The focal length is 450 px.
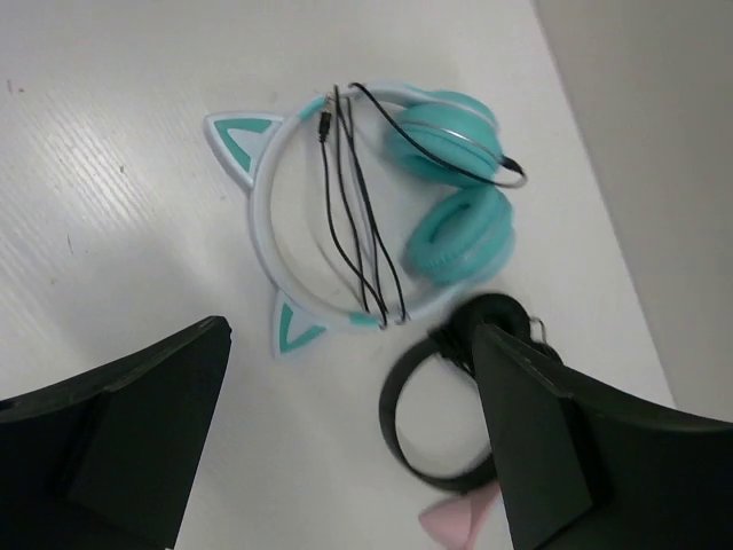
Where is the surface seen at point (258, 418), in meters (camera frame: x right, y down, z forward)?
(-0.082, 0.105, 0.339)

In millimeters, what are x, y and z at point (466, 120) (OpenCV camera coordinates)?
(71, -112, 318)

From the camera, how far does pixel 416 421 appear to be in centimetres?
40.4

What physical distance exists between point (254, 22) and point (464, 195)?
20.0 cm

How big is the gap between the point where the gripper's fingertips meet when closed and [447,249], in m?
0.197

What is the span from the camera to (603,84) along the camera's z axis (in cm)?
42.1

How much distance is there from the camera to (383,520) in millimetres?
397

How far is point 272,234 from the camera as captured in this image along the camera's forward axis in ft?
1.052

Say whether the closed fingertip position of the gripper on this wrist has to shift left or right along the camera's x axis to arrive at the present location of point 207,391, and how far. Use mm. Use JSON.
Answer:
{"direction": "left", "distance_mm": 41}

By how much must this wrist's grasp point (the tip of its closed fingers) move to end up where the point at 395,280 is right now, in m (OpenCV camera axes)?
(0.030, -0.016, 0.223)

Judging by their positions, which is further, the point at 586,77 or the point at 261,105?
the point at 586,77

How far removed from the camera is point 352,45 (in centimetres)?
35.1

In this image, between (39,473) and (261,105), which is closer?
(39,473)

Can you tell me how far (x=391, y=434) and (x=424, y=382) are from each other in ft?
0.186

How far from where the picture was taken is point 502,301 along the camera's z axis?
38.6 cm

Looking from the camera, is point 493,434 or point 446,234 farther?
point 446,234

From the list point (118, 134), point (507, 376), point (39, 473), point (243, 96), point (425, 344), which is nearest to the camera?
point (39, 473)

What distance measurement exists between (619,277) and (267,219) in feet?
1.369

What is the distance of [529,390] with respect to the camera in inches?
3.89

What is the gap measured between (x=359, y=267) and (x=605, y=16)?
0.306 meters

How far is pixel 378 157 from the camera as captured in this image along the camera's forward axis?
369mm

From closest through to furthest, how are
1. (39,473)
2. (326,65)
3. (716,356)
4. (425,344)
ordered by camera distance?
(39,473) < (326,65) < (425,344) < (716,356)

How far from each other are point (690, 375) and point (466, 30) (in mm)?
475

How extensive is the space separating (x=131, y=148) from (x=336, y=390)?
0.230 meters

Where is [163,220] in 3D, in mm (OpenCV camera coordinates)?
(-136, -39, 300)

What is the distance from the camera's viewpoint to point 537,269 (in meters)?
0.459

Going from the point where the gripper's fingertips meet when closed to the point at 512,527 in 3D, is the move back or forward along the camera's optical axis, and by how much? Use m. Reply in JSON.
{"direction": "back", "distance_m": 0.039}
